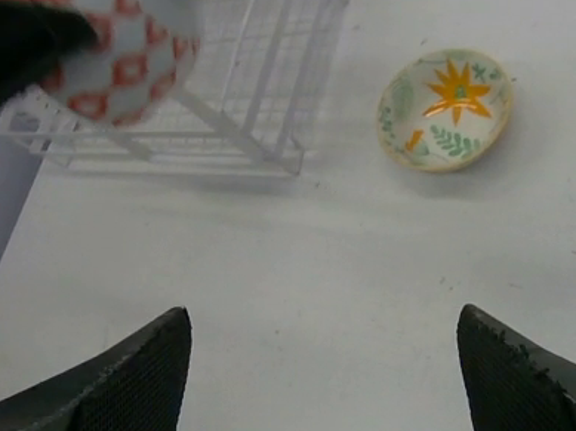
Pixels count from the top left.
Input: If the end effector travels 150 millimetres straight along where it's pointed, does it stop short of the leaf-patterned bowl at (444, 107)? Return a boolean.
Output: true
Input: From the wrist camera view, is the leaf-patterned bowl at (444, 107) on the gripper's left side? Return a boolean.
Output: false
